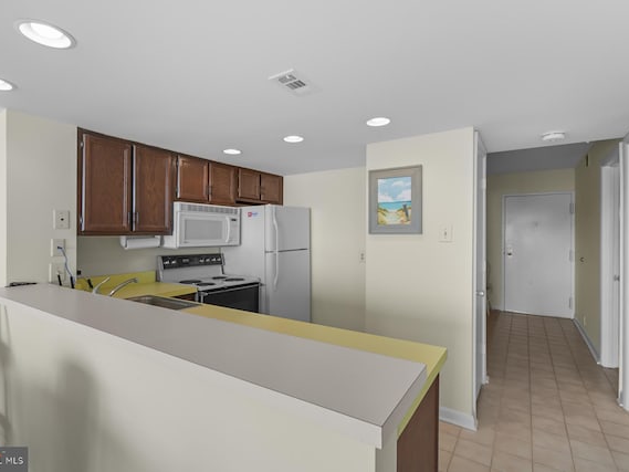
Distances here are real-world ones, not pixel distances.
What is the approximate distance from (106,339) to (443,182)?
224 cm

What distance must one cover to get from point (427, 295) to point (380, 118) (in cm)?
132

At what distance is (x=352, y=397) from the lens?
2.31ft

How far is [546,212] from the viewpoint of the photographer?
17.1ft

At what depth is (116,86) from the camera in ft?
5.39

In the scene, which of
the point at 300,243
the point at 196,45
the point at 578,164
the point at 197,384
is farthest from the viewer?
the point at 578,164

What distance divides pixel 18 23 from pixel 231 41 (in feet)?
2.41

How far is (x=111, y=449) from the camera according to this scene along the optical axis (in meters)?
1.20

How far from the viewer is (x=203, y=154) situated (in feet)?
10.0

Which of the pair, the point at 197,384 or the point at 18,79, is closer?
the point at 197,384

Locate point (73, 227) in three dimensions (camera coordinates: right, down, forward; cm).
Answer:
(-167, -6, 224)

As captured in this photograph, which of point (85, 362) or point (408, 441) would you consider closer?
point (408, 441)

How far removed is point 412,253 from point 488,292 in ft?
12.5

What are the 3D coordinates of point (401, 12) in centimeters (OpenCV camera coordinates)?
(29, -74, 111)

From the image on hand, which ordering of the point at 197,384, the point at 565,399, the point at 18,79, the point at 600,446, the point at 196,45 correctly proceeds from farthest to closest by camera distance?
the point at 565,399, the point at 600,446, the point at 18,79, the point at 196,45, the point at 197,384

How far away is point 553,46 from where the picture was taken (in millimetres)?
1317

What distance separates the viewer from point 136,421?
111 centimetres

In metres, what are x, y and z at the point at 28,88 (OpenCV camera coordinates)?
(-1.47, -0.76, 1.66)

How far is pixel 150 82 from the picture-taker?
63.1 inches

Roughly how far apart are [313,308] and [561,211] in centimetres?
408

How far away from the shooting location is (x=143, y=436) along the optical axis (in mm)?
1090

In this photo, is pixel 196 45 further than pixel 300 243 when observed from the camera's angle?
No

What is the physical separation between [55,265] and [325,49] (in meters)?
2.18
